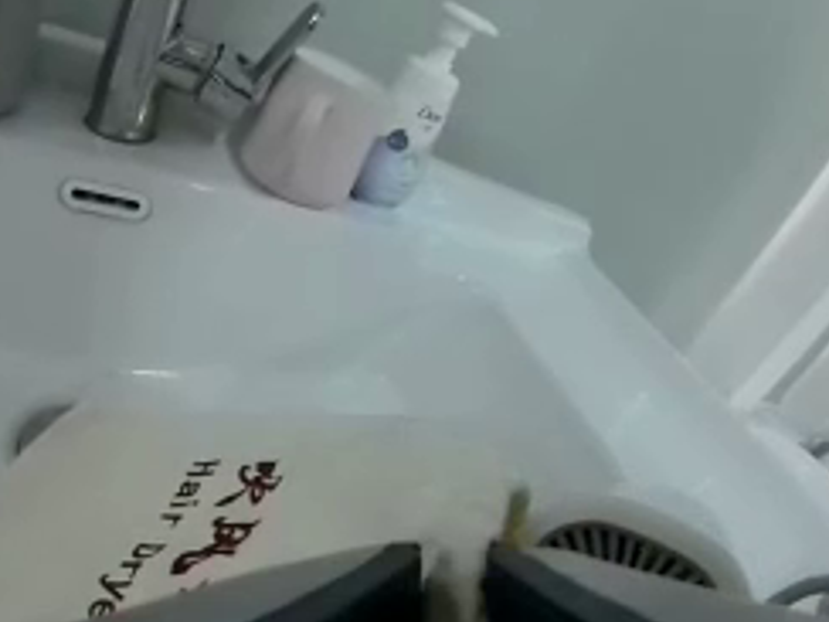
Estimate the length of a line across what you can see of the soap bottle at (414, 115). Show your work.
Actual span ≈ 16.6 cm
Edges: (370, 201), (469, 11)
Apparent span = √((469 - 370)² + (201 - 11)²) = 214 px
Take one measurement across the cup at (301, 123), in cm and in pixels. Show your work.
Actual span ≈ 7.6 cm
Edges: (266, 104), (364, 158)
Apparent span = √((364 - 266)² + (158 - 104)²) = 112 px
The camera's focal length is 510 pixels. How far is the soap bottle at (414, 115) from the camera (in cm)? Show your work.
Depth = focal length · actual span / apparent span = 510 · 16.6 / 214 = 39.6 cm
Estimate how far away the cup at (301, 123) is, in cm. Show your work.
Depth = focal length · actual span / apparent span = 510 · 7.6 / 112 = 34.6 cm
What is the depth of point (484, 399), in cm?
40.0
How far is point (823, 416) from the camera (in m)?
1.882
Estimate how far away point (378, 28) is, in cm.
51.4
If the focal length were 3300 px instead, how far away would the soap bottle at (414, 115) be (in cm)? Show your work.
Depth = focal length · actual span / apparent span = 3300 · 16.6 / 214 = 256.0 cm
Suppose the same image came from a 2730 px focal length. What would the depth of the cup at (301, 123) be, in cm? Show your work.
Depth = focal length · actual span / apparent span = 2730 · 7.6 / 112 = 185.2 cm
